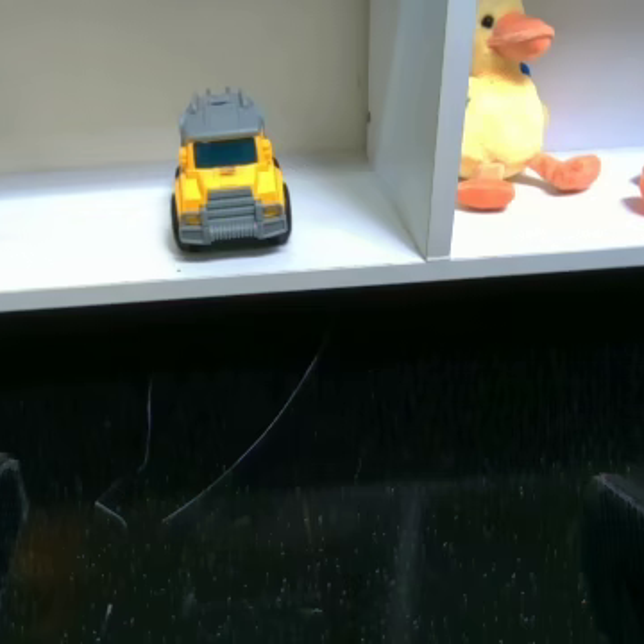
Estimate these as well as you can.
When the yellow duck is dragged toward the photo's centre, which side of it leads, left or right?

left

Suppose the picture is shown in a mirror. Does the yellow duck then appear on the right?

no

